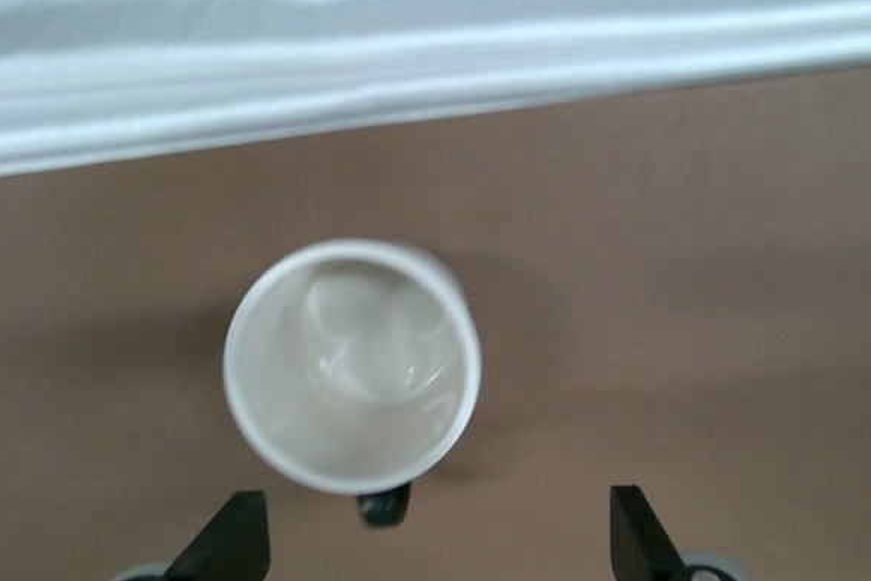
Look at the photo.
(1) How far ahead along the tool axis is the cup from the TCP in centimeters?
Solution: 13.4 cm
(2) From the jaws, how far left or right is the cup in centimeters?
Solution: left by 5.3 cm
